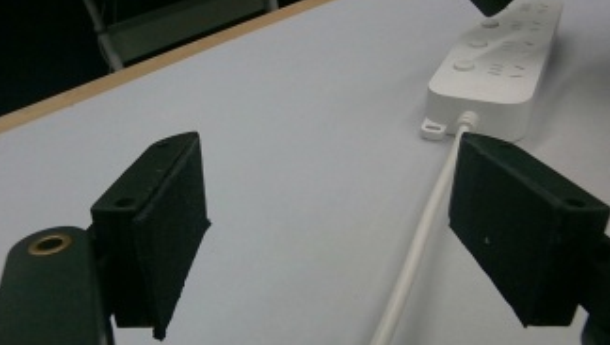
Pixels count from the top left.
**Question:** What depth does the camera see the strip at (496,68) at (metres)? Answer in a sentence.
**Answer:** The distance from the camera to the strip at (496,68) is 0.297 m.

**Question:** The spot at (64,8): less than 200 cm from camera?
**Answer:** Yes

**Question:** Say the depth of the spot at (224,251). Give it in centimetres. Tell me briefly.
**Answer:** The spot at (224,251) is at a depth of 23.7 cm.

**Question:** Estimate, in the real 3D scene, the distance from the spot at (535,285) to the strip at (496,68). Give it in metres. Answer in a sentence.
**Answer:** The vector from the spot at (535,285) to the strip at (496,68) has a length of 0.254 m.

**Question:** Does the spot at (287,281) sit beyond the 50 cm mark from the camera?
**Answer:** No

